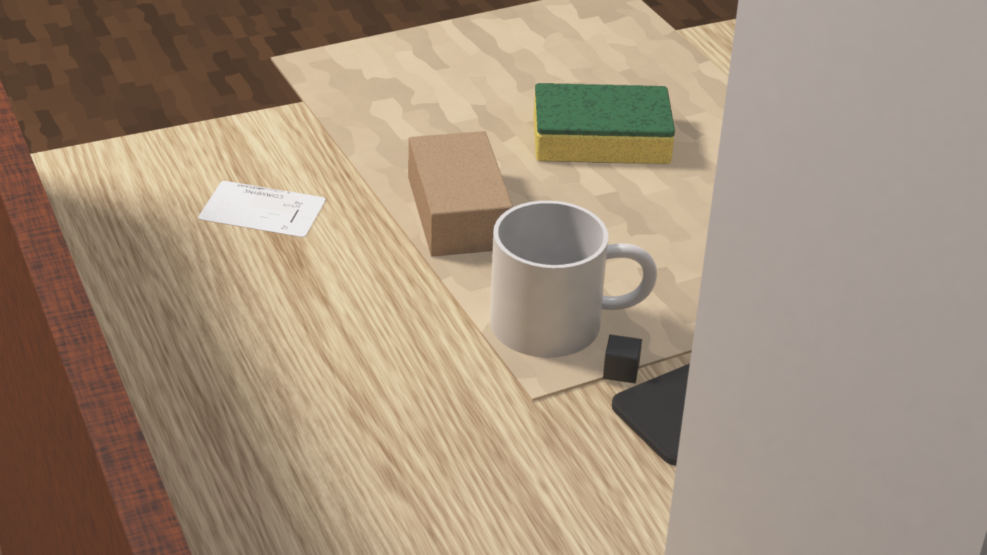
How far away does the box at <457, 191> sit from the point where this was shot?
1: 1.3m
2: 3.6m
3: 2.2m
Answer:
1: 1.3m
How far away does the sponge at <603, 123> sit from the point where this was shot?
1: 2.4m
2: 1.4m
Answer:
2: 1.4m
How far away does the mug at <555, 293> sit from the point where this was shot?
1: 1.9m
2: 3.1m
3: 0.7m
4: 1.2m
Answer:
4: 1.2m
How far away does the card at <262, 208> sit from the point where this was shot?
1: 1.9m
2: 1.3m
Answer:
2: 1.3m
